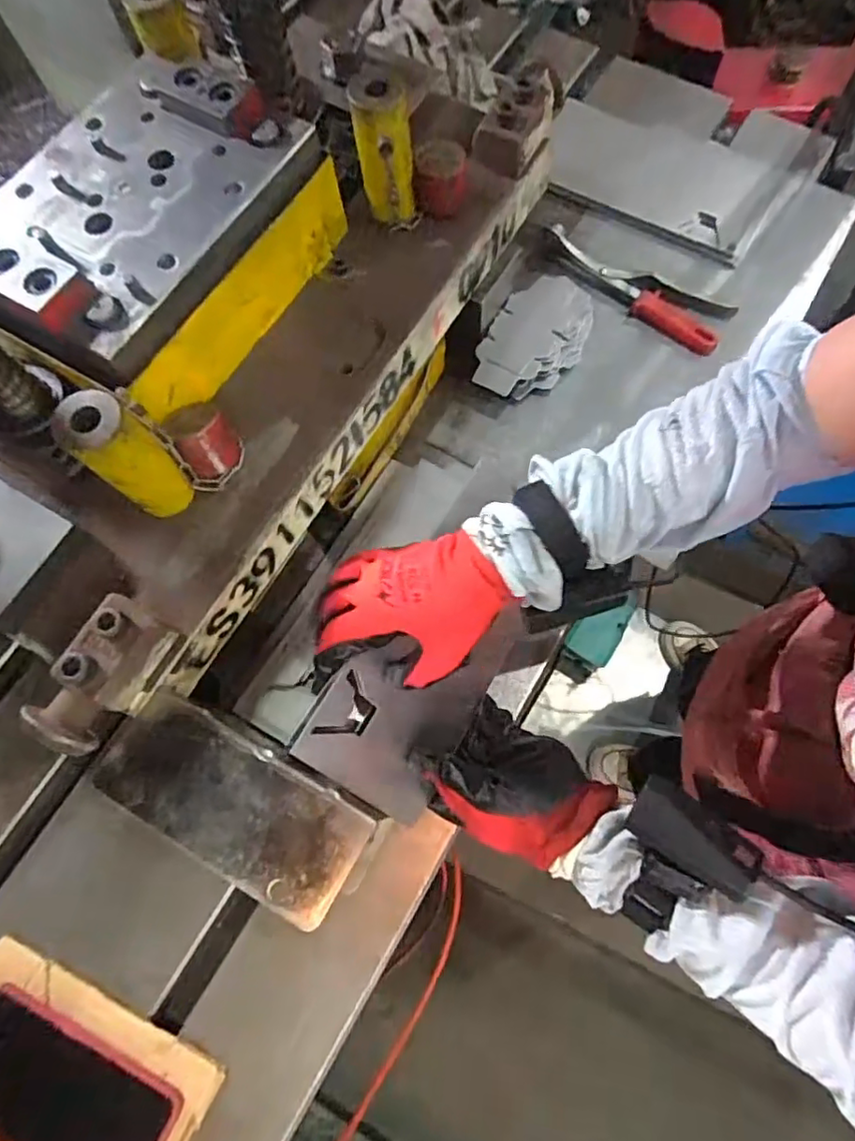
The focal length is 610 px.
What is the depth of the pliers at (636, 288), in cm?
61.9
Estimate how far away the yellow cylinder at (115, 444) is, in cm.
38.1
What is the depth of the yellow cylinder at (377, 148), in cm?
45.5
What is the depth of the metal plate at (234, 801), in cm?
37.0
